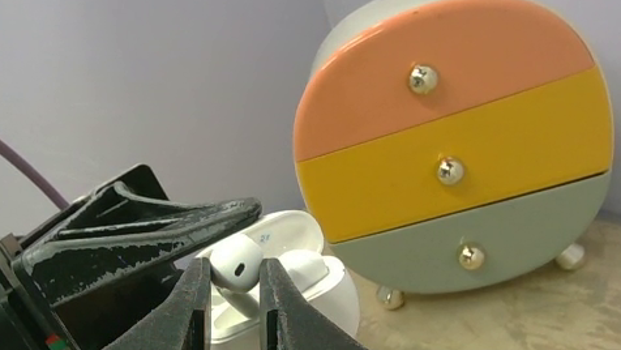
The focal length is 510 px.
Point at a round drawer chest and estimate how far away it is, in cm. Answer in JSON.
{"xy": [454, 126], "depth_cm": 37.4}
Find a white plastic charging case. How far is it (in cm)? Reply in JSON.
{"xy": [279, 233], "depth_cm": 16.6}
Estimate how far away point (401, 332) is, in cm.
45.5
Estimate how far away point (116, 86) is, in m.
0.64
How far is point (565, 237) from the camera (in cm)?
39.8
